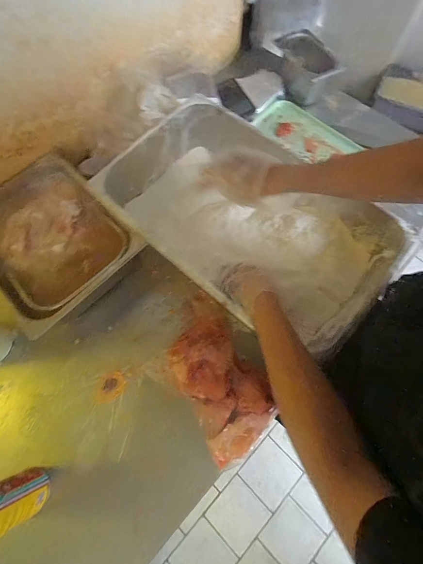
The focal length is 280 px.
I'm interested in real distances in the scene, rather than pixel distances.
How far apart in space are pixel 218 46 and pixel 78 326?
0.811 m

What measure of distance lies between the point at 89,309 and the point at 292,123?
69.3cm

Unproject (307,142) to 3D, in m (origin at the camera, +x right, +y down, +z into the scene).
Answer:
(0.253, -0.366, 0.725)

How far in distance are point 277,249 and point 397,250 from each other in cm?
21.1

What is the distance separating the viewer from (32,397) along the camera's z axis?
1.753ft

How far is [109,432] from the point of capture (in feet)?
1.662

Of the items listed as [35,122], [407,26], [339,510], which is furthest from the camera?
[407,26]

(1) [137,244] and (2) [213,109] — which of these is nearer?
(1) [137,244]

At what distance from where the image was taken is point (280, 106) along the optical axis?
29.04 inches

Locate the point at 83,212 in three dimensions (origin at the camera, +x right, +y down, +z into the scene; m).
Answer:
(-0.267, -0.145, 0.577)

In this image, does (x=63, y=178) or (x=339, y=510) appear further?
(x=63, y=178)

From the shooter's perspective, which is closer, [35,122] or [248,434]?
[248,434]

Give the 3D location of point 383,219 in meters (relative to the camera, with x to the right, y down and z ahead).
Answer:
(0.316, -0.115, 0.507)

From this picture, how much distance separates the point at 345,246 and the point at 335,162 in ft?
0.736

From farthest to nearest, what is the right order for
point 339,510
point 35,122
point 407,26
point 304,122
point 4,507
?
point 407,26, point 304,122, point 35,122, point 4,507, point 339,510

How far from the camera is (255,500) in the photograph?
122.8cm

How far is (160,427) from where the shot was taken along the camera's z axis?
511 millimetres

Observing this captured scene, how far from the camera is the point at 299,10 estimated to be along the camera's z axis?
144.3 cm

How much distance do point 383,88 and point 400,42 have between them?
0.262 meters

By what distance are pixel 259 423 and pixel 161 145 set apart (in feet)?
1.913

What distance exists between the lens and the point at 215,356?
483 millimetres

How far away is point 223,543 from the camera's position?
3.920 ft

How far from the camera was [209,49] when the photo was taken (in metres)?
0.743
